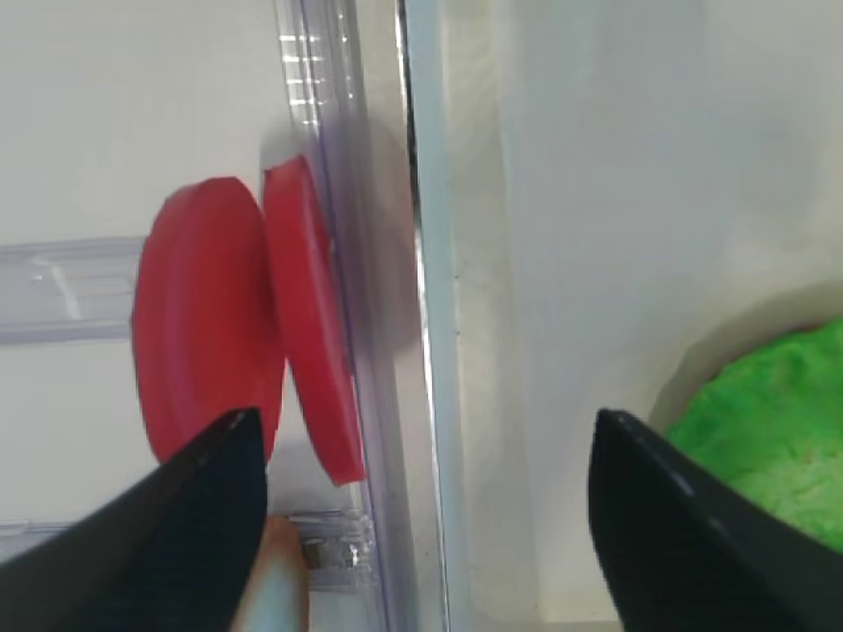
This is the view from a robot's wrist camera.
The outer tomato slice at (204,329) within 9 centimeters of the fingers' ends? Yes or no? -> Yes.
